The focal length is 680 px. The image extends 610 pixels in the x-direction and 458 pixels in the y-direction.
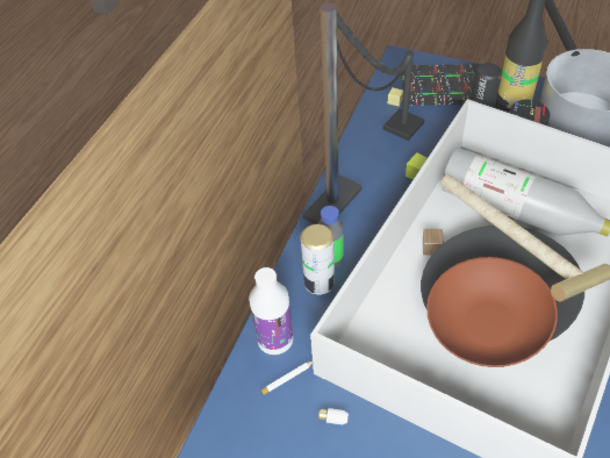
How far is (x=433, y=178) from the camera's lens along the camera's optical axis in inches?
50.28

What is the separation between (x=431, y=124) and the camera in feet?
4.713

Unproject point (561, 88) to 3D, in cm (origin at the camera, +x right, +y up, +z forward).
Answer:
(57.1, 31.2, 146.9)

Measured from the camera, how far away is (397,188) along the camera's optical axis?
1.323 metres

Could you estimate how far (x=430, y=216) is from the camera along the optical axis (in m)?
1.270

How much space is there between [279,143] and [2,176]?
1075 millimetres

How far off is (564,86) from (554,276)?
57.0 centimetres

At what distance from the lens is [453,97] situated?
147.1cm

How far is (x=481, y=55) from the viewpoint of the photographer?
2.681 metres

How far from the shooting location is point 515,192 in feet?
3.924

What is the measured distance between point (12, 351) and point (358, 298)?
520 mm

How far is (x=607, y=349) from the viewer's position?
39.71 inches

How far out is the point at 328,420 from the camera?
1.011m

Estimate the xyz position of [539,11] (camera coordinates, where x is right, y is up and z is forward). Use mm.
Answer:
(441, 409, 1244)

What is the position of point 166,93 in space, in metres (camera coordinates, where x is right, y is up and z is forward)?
(-0.240, 0.238, 1.216)
